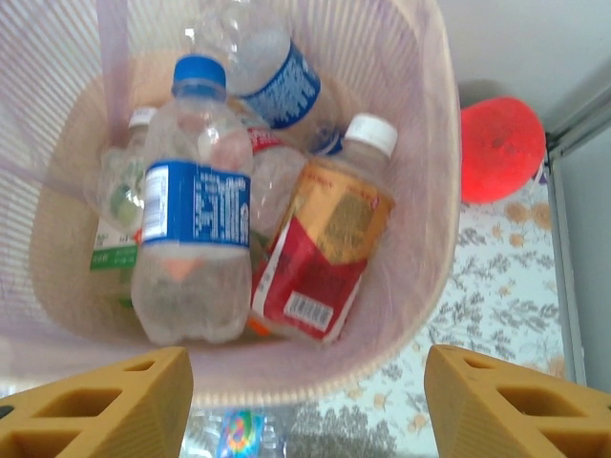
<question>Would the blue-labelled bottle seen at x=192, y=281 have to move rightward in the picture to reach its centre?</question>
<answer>Yes.</answer>
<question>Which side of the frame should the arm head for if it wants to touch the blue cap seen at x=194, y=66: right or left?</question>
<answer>Left.</answer>
